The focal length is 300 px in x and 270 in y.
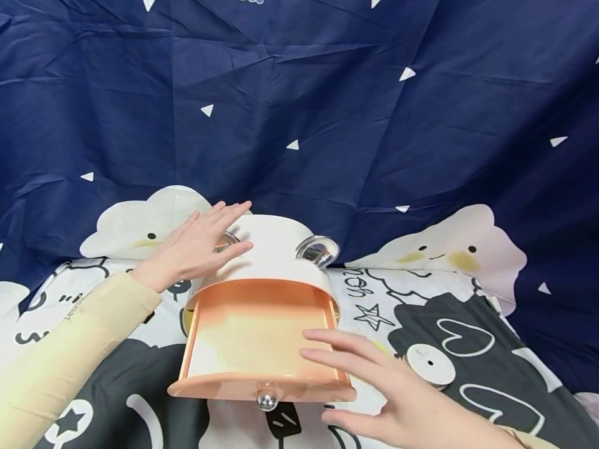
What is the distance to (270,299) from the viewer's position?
443 millimetres

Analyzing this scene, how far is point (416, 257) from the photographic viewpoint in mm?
797

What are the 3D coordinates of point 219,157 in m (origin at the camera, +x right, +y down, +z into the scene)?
(-0.150, -0.140, 0.542)

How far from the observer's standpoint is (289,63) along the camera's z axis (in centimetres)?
46.4

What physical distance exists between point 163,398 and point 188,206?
37.9 centimetres

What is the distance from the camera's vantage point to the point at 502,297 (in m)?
0.72

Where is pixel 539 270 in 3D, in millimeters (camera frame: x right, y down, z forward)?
(462, 100, 651)

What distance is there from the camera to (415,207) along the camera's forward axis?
2.077 ft

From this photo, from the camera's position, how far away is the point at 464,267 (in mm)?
822

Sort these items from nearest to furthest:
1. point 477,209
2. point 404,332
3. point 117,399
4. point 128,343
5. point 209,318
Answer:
point 209,318 → point 117,399 → point 128,343 → point 404,332 → point 477,209

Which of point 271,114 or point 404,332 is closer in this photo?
point 271,114

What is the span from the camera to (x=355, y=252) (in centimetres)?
70.8

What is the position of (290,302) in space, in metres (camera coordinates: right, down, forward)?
(-0.015, 0.129, 0.446)

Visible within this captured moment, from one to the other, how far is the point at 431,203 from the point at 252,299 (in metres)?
0.41

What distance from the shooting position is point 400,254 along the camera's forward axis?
777 millimetres

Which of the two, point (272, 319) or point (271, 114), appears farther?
point (271, 114)

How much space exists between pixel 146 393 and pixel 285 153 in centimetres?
52.5

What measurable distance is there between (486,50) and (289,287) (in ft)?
1.61

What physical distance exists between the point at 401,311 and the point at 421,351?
4.63 inches

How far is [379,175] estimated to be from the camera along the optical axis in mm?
610

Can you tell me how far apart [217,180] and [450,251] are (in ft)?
2.00

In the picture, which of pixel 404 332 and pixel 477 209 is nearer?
pixel 404 332

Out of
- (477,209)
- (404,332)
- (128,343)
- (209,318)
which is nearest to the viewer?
(209,318)
